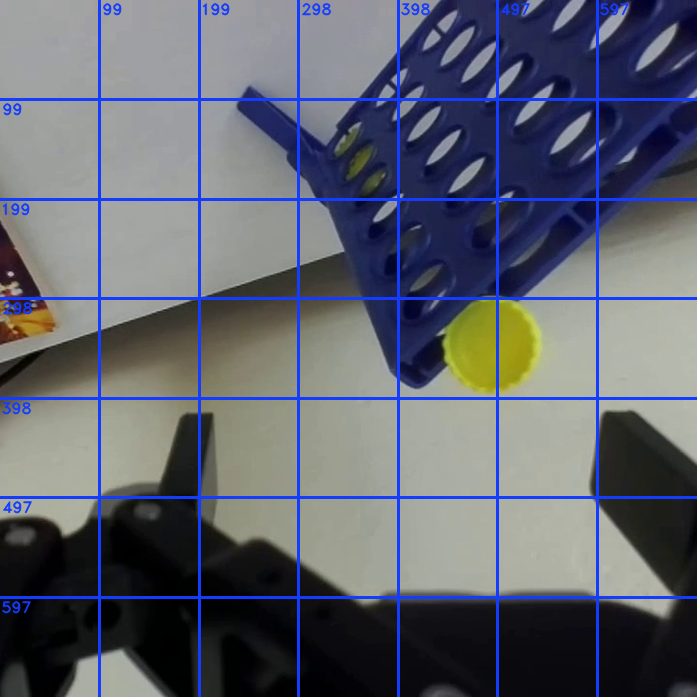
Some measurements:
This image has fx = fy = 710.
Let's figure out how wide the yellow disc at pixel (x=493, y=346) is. 31 millimeters
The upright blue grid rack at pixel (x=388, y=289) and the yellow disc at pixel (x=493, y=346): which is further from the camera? The upright blue grid rack
